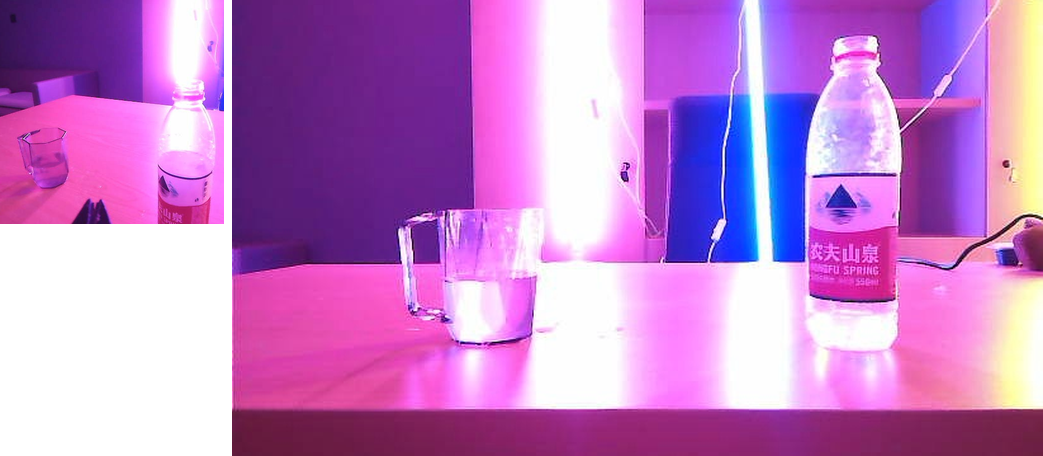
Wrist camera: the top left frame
### Can you tell me whether the bottle @ <186, 166> or the mug @ <46, 156> is closer to the camera?
The bottle.

### In the real world, how wide is the mug @ <46, 156>?
8.4 centimetres.

### real length of the mug @ <46, 156>?
11.9 centimetres.

